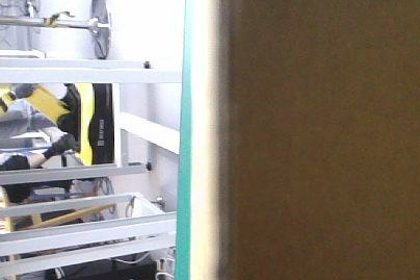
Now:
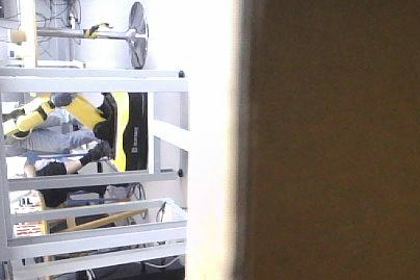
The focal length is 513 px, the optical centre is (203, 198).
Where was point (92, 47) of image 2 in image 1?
[52, 36]
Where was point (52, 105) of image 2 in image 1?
[13, 97]
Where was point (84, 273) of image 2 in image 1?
[53, 271]
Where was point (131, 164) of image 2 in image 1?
[98, 158]
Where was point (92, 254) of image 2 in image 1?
[59, 252]
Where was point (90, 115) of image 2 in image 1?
[53, 106]
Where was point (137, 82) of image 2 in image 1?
[101, 73]
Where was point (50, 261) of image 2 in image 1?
[16, 260]
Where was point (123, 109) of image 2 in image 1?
[87, 101]
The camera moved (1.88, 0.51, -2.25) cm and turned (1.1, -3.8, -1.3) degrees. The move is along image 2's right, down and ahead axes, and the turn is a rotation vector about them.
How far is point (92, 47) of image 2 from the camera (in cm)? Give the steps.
In image 1: (52, 36)
Lens distortion: small
Without the rotation = (52, 36) rotated by (-1.1, 3.8, 1.3) degrees = (93, 46)
Disparity in x = 93 - 92 = 1 px, too small to triangulate
Depth by eye ~ 412.2 cm
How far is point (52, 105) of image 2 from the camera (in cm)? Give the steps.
In image 1: (13, 97)
Lens distortion: small
Without the rotation = (13, 97) rotated by (-1.1, 3.8, 1.3) degrees = (54, 105)
Disparity in x = 54 - 52 = 2 px, too small to triangulate
Depth by eye ~ 298.9 cm
